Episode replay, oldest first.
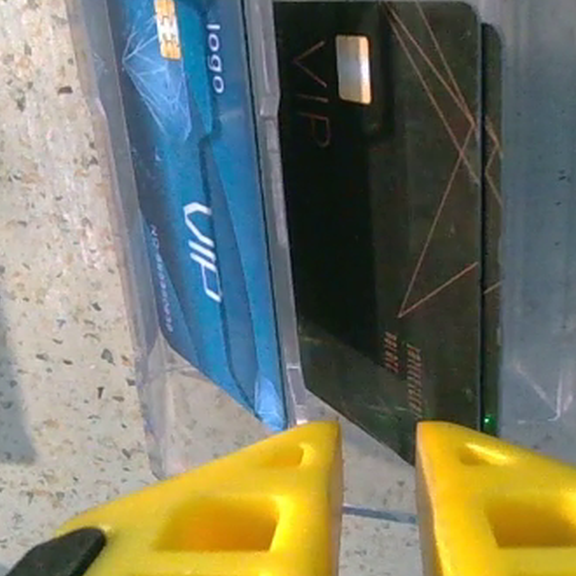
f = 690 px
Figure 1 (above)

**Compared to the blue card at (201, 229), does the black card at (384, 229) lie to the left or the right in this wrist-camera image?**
Right

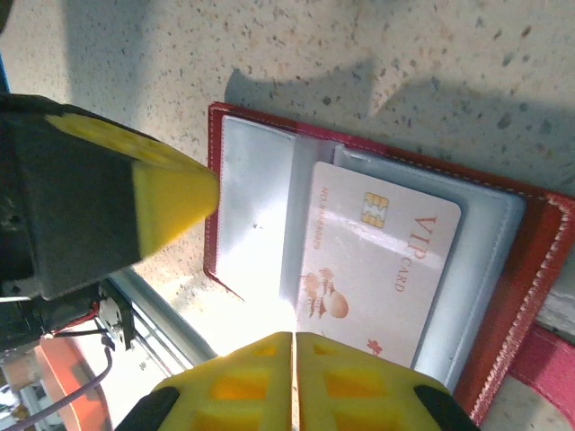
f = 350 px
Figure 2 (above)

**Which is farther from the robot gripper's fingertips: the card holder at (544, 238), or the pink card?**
The card holder

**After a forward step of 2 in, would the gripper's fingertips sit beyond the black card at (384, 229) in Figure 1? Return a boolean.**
True

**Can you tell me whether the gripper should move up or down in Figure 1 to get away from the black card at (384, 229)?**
Down

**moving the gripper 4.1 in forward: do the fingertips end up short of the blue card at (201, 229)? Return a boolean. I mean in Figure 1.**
False

